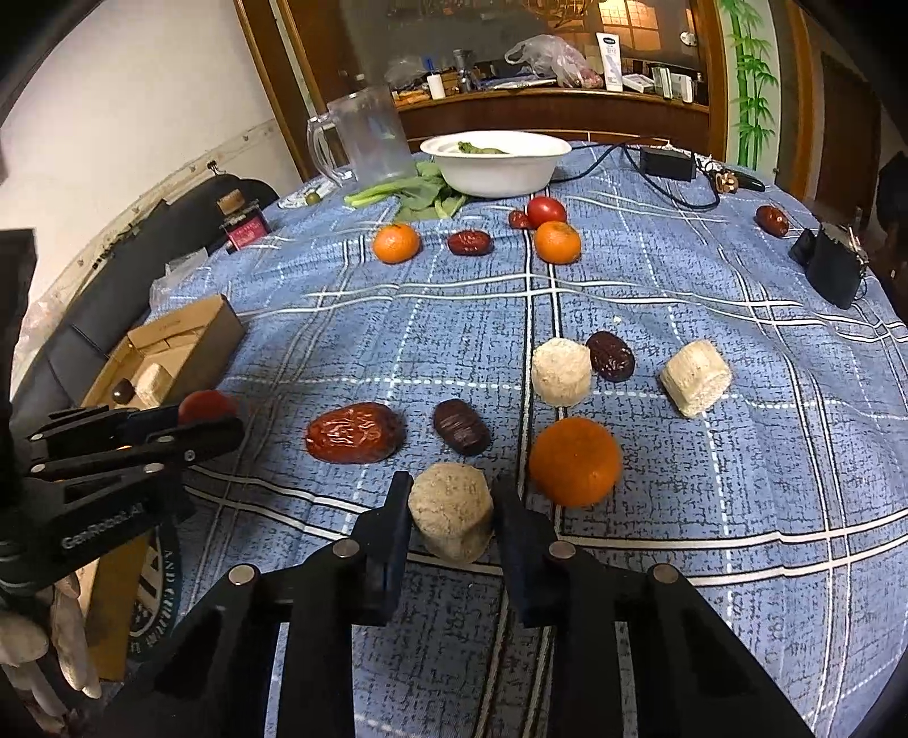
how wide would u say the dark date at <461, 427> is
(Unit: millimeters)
about 19 millimeters
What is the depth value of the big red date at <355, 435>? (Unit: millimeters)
about 141 millimeters
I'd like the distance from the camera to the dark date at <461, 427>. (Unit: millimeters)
about 140 millimeters
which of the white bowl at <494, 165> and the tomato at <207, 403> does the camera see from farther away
the white bowl
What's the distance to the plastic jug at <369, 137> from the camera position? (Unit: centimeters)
about 32.5 centimeters
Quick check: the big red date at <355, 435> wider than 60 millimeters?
no
